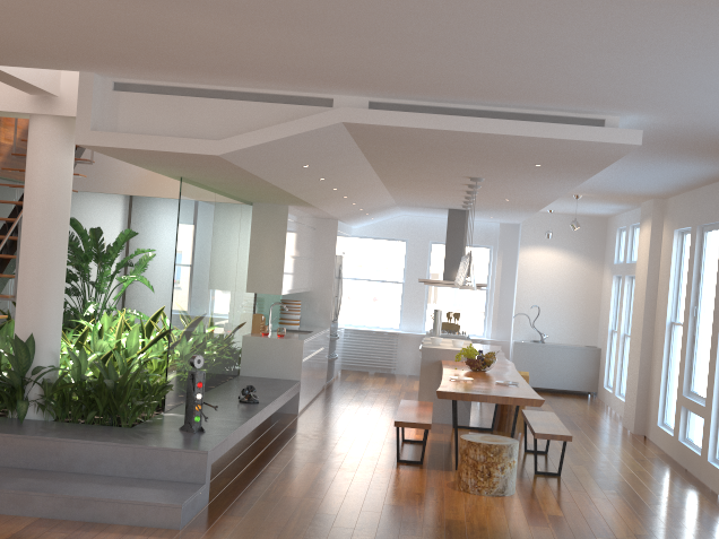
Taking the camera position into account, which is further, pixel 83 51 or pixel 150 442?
pixel 150 442

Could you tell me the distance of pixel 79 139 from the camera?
244 inches

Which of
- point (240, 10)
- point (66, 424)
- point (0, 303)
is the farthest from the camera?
point (0, 303)

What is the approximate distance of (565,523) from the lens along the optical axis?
6.85m

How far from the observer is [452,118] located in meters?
6.02

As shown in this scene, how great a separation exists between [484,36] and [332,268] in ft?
30.2

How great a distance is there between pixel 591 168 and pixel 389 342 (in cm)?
891

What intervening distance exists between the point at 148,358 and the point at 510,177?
3349 millimetres

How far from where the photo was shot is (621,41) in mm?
4216

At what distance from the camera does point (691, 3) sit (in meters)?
3.30

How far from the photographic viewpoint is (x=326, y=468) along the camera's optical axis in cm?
817

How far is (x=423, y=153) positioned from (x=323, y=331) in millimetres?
5800

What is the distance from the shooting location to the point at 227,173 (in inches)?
292

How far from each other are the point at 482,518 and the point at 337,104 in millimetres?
2972

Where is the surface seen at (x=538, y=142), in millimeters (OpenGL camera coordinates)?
(1120, 791, -6230)

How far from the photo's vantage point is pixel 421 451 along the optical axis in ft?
30.3

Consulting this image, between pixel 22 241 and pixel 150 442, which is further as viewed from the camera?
pixel 22 241

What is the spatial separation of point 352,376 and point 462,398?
277 inches

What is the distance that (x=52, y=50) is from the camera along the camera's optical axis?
18.4 feet

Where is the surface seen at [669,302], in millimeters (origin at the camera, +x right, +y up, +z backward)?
(3353, -353, -10660)

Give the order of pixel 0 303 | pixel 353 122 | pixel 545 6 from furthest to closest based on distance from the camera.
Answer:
pixel 0 303 → pixel 353 122 → pixel 545 6

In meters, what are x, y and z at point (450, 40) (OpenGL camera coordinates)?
(0.41, 1.02, -4.48)

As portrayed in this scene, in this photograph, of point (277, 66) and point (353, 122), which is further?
point (353, 122)
